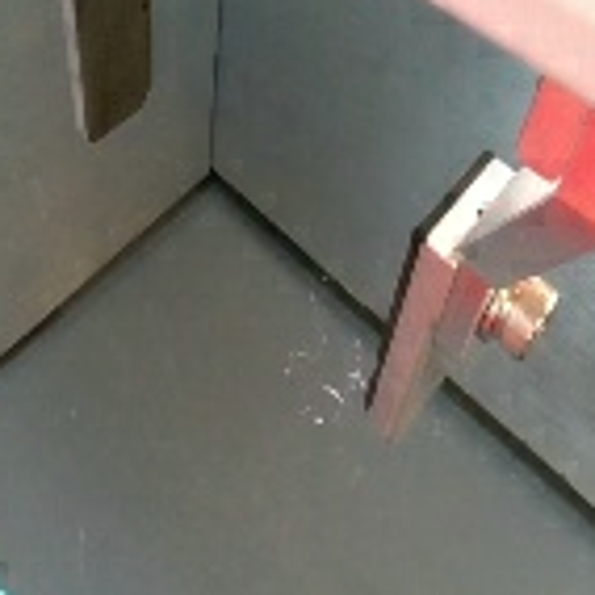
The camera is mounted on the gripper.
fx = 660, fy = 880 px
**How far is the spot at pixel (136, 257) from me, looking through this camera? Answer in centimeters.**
Its depth is about 38.1 cm.

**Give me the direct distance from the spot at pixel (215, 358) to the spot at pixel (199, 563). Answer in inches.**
Around 3.5 in.

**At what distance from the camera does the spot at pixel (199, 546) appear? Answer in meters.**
Depth: 0.295 m.

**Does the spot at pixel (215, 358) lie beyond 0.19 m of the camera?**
Yes

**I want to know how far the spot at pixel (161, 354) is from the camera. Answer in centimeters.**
I'd say 34.8 cm.

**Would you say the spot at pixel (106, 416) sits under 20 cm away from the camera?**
No

